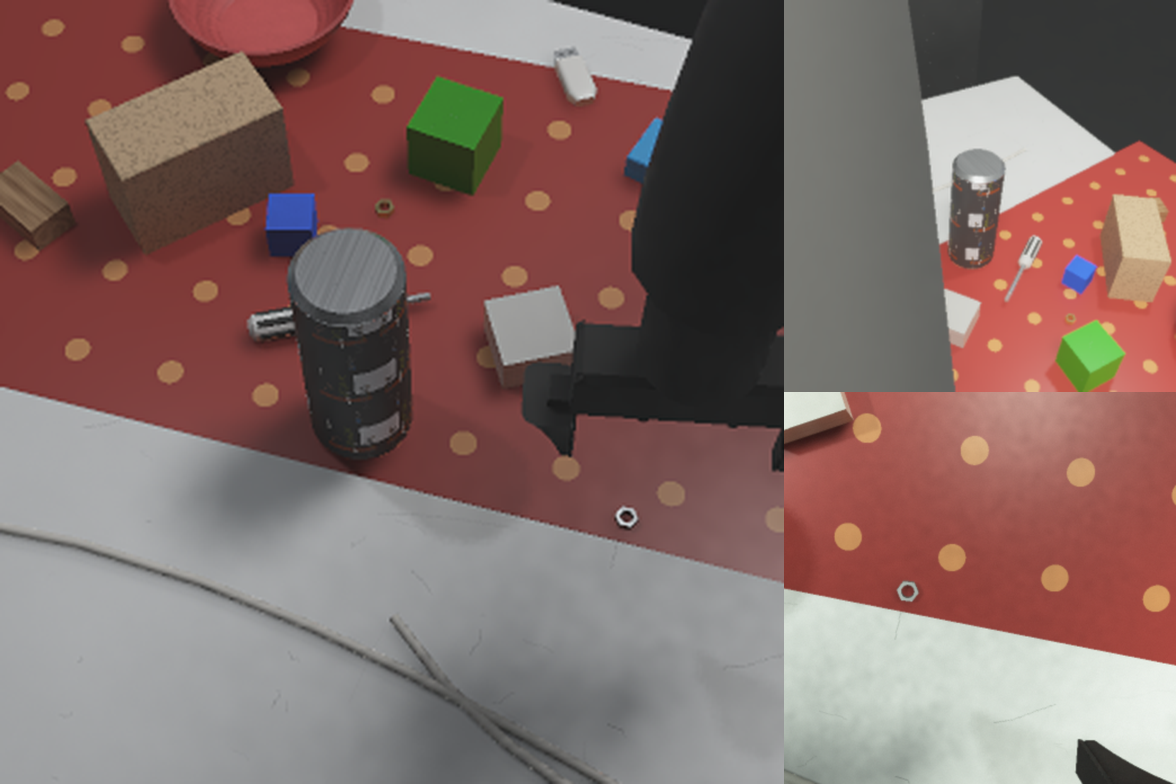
range to the nut @ 904,597 (cm): 22.9
camera-to-spot at pixel 984,455 distance (cm): 22.9
camera depth of the spot at pixel 1066,609 (cm): 24.6
measured depth of the spot at pixel 1032,478 (cm): 23.3
estimated 3D distance, the nut @ 904,597 to the spot at pixel 1066,609 (cm): 8.4
the spot at pixel 953,592 distance to camera (cm): 23.7
estimated depth of the spot at pixel 1084,687 (cm): 25.4
